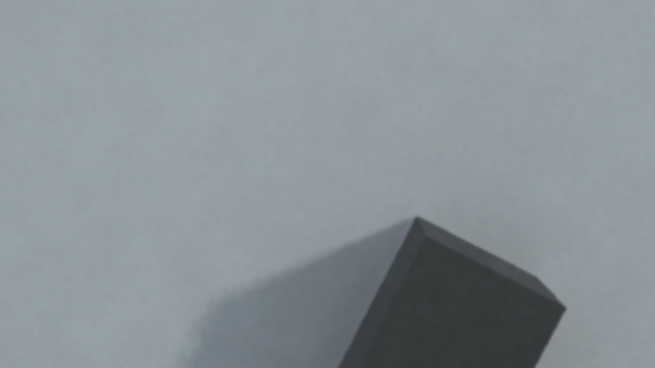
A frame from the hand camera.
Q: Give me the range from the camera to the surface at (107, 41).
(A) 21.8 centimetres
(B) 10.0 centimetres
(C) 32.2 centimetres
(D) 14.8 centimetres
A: D
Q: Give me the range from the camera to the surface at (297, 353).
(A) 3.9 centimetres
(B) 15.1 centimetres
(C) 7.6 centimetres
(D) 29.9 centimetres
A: B
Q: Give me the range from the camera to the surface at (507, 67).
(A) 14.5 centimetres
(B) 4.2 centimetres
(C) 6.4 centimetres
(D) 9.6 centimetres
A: A
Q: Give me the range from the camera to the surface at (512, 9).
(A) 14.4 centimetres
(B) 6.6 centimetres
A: A
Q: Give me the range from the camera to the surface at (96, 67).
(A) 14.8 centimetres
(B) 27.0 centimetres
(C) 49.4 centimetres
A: A
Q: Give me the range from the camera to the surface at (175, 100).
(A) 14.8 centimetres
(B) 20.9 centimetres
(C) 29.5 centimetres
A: A
